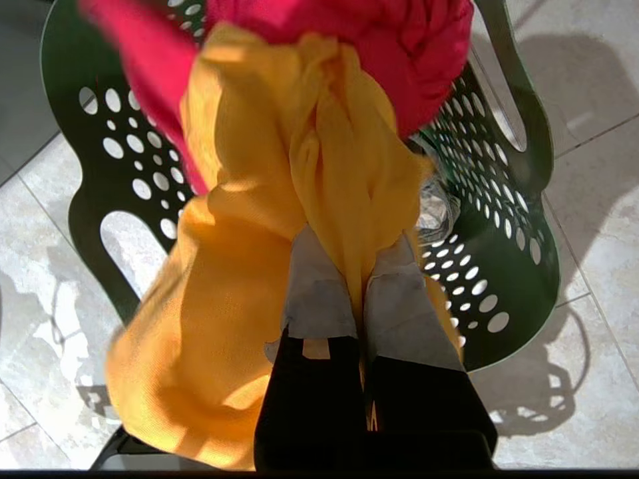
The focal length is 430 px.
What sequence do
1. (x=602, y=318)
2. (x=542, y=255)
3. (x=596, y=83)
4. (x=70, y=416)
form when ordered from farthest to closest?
(x=70, y=416) > (x=602, y=318) > (x=596, y=83) > (x=542, y=255)

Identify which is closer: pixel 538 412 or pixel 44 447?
pixel 538 412

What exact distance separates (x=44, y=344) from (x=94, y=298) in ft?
0.541

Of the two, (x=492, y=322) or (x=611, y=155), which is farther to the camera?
(x=611, y=155)

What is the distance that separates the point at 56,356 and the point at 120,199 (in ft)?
2.074

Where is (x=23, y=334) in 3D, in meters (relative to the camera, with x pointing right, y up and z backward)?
(-0.560, -0.179, -0.803)

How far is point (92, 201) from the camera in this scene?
31.5 cm

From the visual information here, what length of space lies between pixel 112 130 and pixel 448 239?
38.0 cm

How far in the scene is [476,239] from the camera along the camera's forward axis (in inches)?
18.10

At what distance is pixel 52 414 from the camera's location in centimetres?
85.8

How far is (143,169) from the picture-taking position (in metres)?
0.377

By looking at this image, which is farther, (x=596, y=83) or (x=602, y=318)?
(x=602, y=318)

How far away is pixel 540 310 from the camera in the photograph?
1.044 ft

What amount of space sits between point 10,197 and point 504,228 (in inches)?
30.00

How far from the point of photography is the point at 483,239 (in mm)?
443

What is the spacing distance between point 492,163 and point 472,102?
0.054 meters

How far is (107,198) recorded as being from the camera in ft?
1.084

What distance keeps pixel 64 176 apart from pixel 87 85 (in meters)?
0.408

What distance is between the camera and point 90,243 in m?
0.298

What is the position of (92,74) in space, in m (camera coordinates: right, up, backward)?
(-0.186, 0.136, -0.349)

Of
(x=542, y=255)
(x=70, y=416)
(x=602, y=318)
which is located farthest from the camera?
(x=70, y=416)

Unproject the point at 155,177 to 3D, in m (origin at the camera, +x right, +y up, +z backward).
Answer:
(-0.147, 0.056, -0.385)

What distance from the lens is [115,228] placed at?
701 mm
